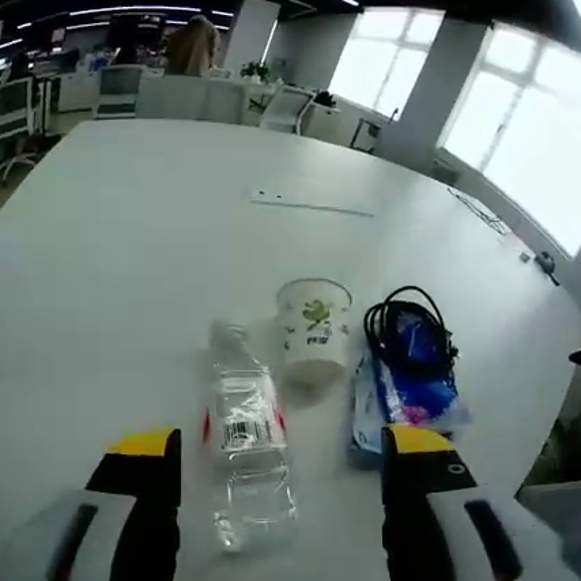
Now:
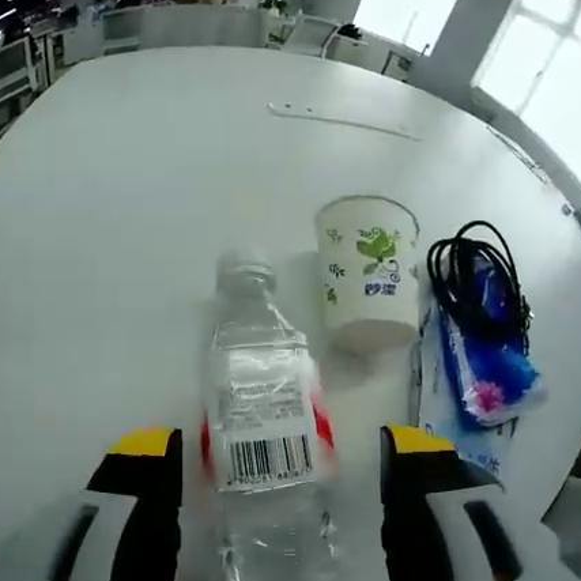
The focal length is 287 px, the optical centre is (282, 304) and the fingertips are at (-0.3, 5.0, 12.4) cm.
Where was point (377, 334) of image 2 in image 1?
[316, 371]
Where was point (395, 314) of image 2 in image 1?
[327, 357]
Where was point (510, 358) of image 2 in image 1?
[435, 388]
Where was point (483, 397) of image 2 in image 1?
[410, 416]
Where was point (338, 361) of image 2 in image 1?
[291, 389]
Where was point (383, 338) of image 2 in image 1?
[321, 373]
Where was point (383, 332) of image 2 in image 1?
[320, 370]
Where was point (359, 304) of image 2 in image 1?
[303, 350]
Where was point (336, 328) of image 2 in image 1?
[288, 367]
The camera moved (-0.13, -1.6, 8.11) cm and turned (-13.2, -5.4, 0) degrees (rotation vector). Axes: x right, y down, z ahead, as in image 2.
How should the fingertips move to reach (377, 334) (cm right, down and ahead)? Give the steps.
Same point in image 1: (316, 371)
Lens distortion: too large to triangulate
Estimated depth ≈ 14.8 cm
Right of the camera ≈ 5.1 cm
Down from the camera ≈ 1.6 cm
Offset = (right, down, depth) − fingertips = (5.1, 1.6, 14.8) − (-0.3, 5.0, 12.4) = (5.4, -3.4, 2.4) cm
Would closing now pinch that exact spot? no
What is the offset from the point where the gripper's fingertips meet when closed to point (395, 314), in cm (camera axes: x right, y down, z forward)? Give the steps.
Same point in image 1: (327, 357)
Lens distortion: too large to triangulate
Estimated depth ≈ 13.5 cm
Right of the camera ≈ 5.6 cm
Down from the camera ≈ 0.5 cm
Offset = (right, down, depth) − fingertips = (5.6, 0.5, 13.5) − (-0.3, 5.0, 12.4) = (5.9, -4.5, 1.1) cm
Would closing now pinch that exact spot? no
